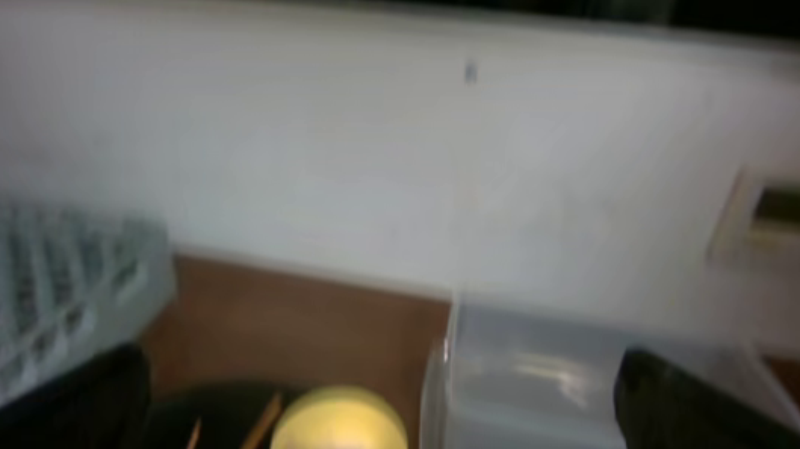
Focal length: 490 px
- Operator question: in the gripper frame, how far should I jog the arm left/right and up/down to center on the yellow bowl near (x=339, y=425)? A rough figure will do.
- You'd move 0.04 m to the left and 0.33 m down.
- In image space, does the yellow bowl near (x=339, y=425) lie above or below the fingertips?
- In the picture, the yellow bowl near (x=339, y=425) is below the fingertips.
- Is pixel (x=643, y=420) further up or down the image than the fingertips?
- Pixel (x=643, y=420) is further down in the image.
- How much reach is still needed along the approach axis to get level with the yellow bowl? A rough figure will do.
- Approximately 0.26 m.
